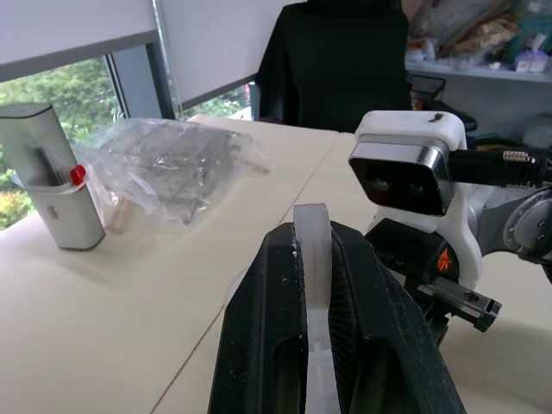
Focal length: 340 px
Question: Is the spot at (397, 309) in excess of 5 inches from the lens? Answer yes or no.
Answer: no

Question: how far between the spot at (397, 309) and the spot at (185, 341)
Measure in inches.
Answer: around 11.8 inches

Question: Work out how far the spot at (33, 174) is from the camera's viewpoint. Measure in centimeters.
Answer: around 39.3 centimeters

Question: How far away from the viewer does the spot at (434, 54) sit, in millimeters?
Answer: around 1460 millimeters

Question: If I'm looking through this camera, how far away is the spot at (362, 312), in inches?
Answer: around 2.4 inches

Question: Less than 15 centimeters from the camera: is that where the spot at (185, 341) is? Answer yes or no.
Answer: no

